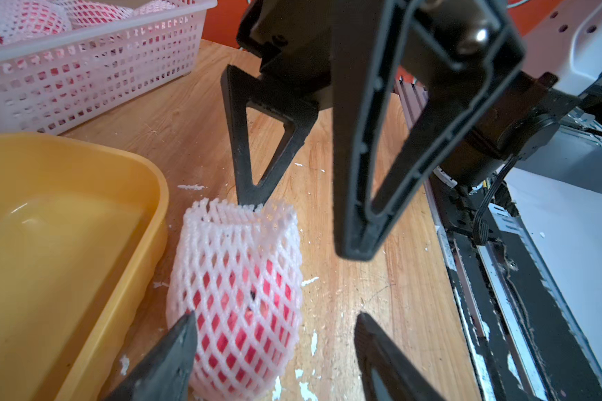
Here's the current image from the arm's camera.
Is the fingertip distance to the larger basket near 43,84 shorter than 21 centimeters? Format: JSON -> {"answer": false}
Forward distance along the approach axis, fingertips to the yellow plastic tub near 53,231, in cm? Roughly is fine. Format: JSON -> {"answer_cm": 10}
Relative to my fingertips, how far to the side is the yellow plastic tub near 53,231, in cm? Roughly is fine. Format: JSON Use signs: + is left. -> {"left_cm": 19}
